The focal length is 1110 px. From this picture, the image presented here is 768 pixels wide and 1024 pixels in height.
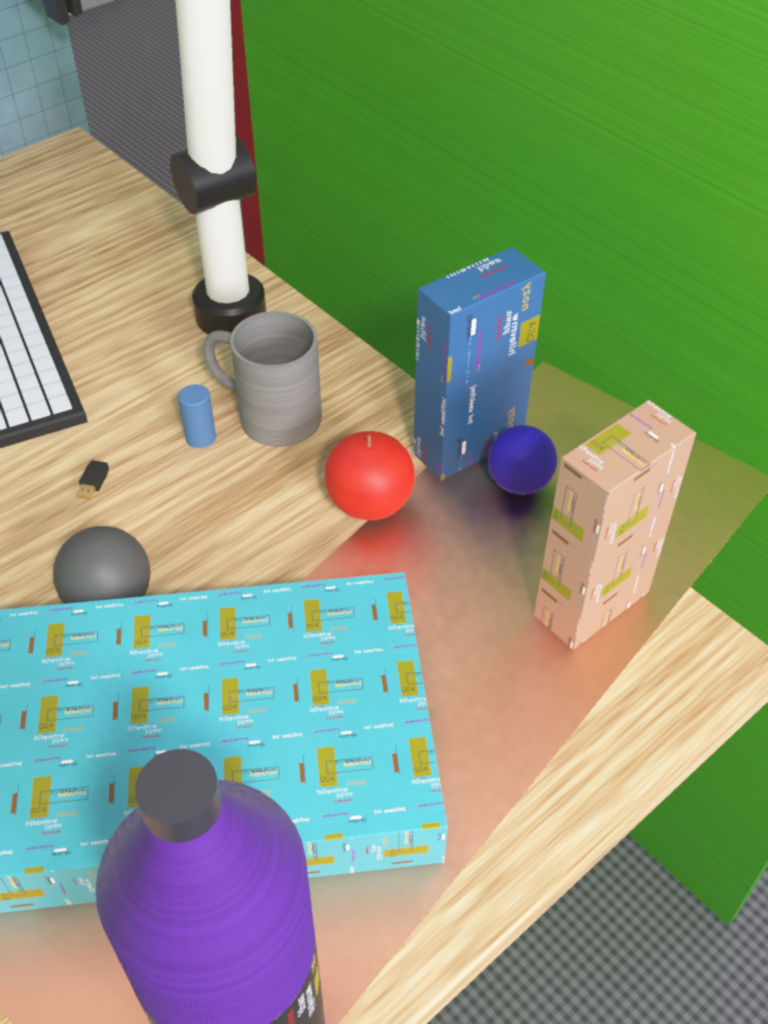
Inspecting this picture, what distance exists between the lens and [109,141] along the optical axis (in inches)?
118.93

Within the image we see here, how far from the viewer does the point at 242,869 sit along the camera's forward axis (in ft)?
1.42

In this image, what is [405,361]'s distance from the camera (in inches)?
59.51

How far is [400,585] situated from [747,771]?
77.9 centimetres

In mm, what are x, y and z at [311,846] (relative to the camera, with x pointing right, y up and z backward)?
(-44, -202, -672)

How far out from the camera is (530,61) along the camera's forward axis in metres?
1.06

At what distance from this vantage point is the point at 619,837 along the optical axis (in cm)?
74.5

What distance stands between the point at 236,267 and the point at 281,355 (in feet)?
0.34

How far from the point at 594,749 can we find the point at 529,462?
0.23 meters

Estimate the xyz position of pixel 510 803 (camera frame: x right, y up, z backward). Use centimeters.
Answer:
(8.4, -19.4, -74.0)

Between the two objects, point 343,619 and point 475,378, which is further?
point 475,378

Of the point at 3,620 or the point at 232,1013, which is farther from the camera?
the point at 3,620

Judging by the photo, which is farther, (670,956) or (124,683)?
(670,956)

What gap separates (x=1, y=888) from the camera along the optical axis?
0.67 metres

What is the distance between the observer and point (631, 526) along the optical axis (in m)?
0.75

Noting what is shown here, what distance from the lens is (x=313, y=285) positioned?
1599mm

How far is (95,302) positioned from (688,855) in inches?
44.21

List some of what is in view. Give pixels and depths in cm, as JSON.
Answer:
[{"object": "mug", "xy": [272, 390], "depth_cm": 91.2}, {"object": "box", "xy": [474, 358], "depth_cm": 85.1}]
